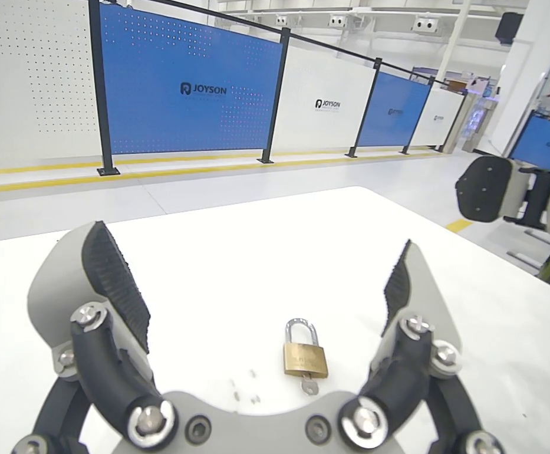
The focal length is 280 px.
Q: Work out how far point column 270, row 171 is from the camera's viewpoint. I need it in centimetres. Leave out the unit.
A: 261
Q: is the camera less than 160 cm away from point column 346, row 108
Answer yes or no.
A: No.
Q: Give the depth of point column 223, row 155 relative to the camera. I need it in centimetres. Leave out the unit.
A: 267
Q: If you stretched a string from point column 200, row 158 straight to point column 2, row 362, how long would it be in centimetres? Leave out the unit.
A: 240
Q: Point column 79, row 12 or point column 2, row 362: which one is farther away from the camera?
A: point column 79, row 12
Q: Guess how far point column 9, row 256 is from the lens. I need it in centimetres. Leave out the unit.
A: 36
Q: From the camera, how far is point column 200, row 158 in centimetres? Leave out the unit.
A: 250
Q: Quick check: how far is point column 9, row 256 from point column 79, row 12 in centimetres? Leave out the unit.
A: 188
